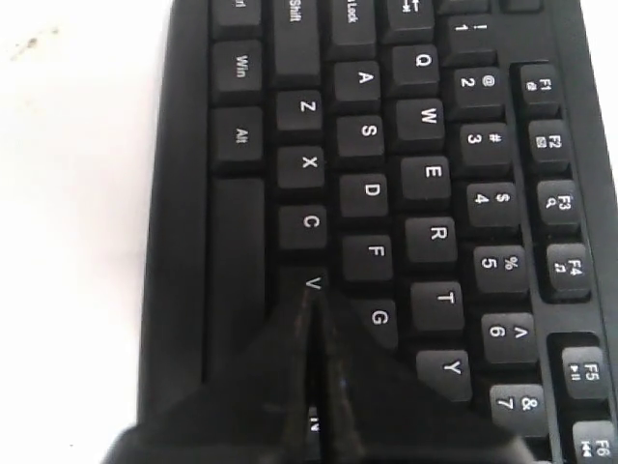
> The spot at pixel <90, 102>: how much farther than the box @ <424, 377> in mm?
I can't spot any box.
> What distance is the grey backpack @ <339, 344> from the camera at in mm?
No grey backpack in view, so I can't say.
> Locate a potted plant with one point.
I can't tell, because I don't see any potted plant.
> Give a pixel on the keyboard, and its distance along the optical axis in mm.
<435, 174>, 147 millimeters
